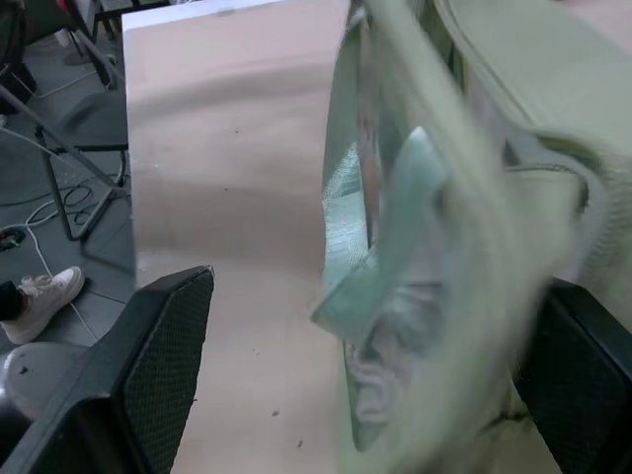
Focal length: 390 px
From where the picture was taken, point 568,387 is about 7.0 cm away.
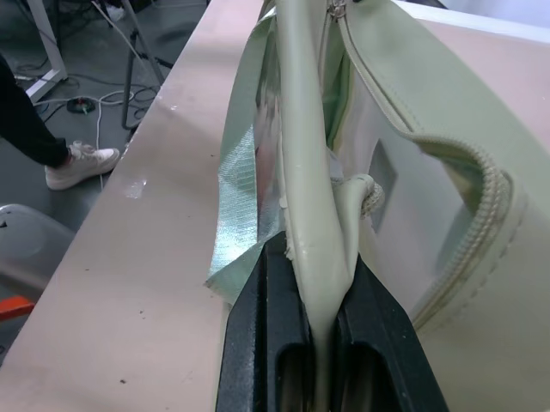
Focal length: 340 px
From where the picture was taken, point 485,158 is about 6.9 cm away.
